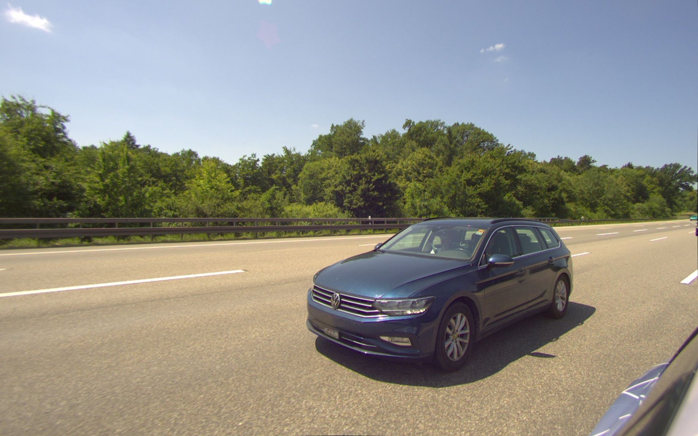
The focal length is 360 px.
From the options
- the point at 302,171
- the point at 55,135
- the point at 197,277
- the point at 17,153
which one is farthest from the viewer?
the point at 302,171

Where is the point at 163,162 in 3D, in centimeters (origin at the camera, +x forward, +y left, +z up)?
(7400, 3704, 1017)

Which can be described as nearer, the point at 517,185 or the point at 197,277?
the point at 197,277

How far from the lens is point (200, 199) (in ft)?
89.9

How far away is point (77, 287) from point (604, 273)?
39.1 feet

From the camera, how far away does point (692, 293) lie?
694 cm

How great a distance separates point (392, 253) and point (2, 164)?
21.2 m

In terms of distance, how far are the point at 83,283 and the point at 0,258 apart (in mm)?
5884

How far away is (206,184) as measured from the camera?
26.7 metres

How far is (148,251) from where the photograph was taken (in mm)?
12843

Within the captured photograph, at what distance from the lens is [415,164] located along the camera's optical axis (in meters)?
60.8

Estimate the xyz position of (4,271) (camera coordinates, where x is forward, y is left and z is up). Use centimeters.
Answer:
(865, 815, -132)

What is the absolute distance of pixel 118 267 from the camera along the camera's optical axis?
31.1 ft

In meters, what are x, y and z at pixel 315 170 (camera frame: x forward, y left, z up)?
(76.23, 6.08, 8.72)

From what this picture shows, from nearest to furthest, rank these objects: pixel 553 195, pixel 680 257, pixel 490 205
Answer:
pixel 680 257 < pixel 490 205 < pixel 553 195

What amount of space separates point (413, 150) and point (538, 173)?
19633mm

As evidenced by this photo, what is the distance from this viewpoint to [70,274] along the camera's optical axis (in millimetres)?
8218

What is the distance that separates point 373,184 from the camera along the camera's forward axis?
1340 inches

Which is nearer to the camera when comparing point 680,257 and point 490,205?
point 680,257

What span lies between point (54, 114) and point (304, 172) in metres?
55.9

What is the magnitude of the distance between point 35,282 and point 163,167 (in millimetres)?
74663

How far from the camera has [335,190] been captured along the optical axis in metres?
32.8
